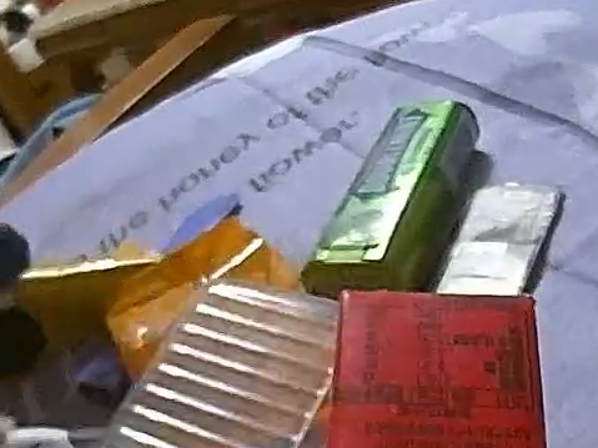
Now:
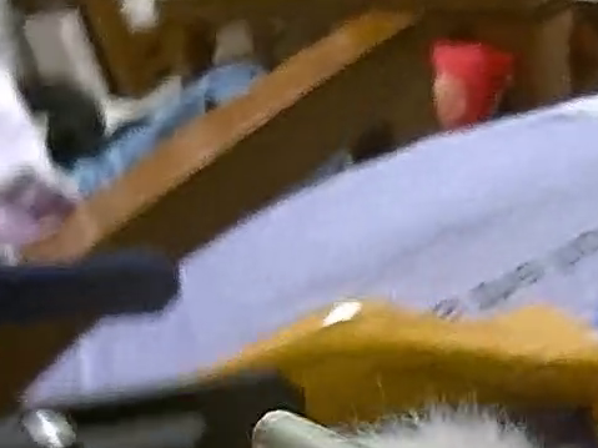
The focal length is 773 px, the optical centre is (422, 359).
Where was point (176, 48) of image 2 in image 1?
[65, 83]
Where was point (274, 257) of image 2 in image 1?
hidden
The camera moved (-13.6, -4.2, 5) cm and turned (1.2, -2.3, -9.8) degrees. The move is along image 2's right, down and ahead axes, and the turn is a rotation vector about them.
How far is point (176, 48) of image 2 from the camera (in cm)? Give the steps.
In image 1: (65, 83)
Lens distortion: too large to triangulate
Estimated depth ~ 225.2 cm
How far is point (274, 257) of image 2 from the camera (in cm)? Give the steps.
In image 1: hidden, so can't triangulate
Estimated depth ~ 32.0 cm
